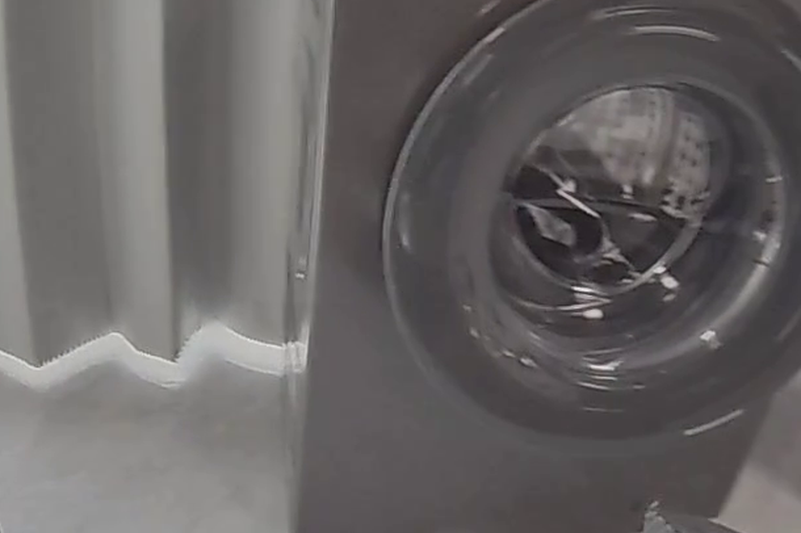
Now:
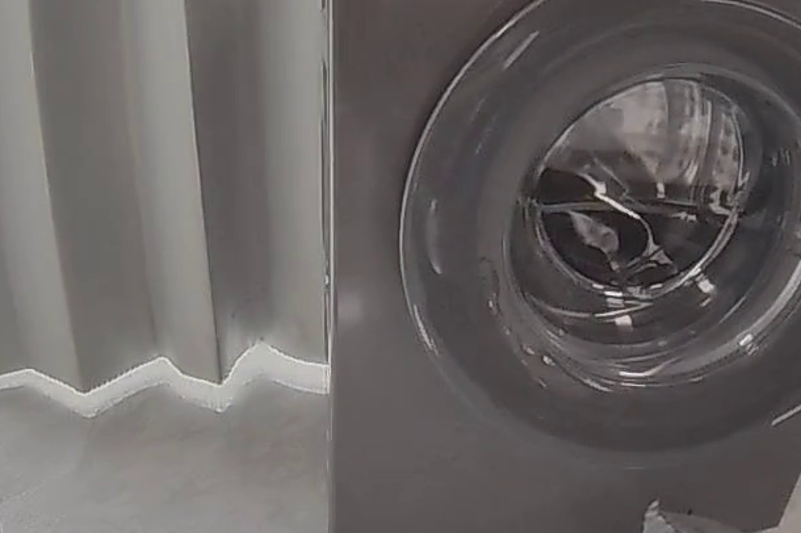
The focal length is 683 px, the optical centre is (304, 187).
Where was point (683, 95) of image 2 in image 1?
[656, 102]
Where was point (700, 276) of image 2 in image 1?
[663, 274]
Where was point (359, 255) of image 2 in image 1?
[340, 242]
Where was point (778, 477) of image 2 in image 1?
[720, 470]
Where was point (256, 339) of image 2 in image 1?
[211, 318]
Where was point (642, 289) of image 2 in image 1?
[603, 285]
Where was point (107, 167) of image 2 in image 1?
[69, 140]
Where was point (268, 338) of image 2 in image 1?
[223, 317]
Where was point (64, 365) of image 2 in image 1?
[19, 340]
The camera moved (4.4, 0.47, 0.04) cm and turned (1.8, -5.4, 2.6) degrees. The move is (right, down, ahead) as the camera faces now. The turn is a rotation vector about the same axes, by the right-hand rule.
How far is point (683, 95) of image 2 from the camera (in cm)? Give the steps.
Match in image 1: (656, 102)
Lens distortion: too large to triangulate
Estimated depth: about 56.3 cm
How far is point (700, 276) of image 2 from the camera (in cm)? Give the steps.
Match in image 1: (663, 274)
Lens distortion: too large to triangulate
Estimated depth: about 64.6 cm
